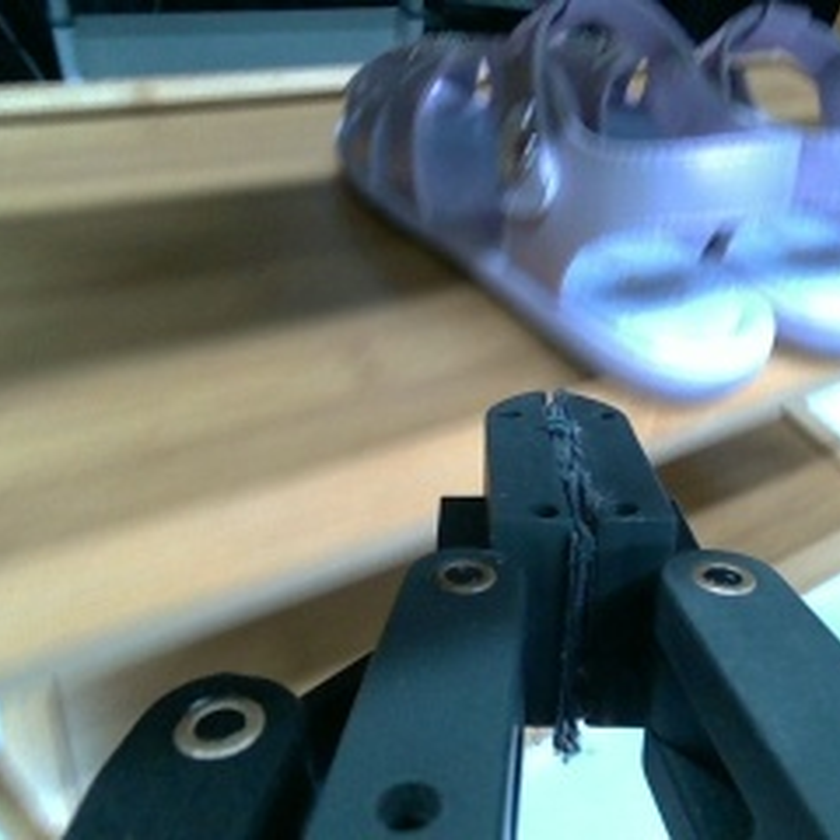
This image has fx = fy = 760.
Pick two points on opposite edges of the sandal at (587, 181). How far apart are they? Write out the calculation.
Physical size ≈ 8.3 cm
Opposite edges: (502, 297), (688, 46)
Size in the image = √((688 - 502)² + (297 - 46)²) = 312 px
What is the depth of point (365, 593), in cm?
34.8
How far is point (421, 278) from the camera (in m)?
0.22
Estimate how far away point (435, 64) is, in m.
0.22
